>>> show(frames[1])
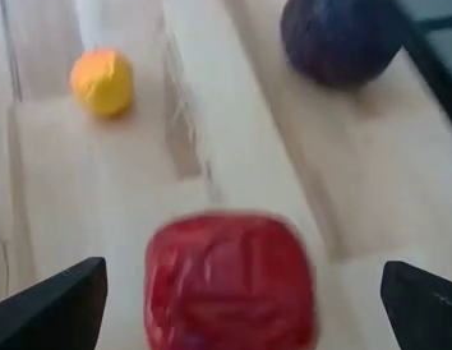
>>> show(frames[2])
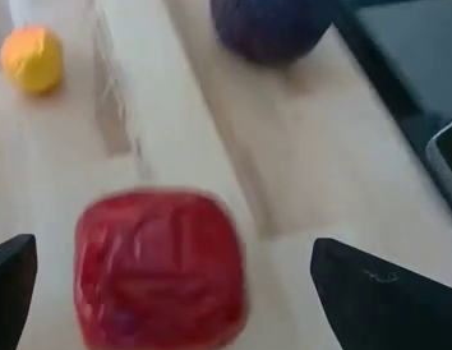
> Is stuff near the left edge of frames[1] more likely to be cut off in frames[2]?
Yes.
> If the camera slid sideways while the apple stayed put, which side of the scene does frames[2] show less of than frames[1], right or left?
Left.
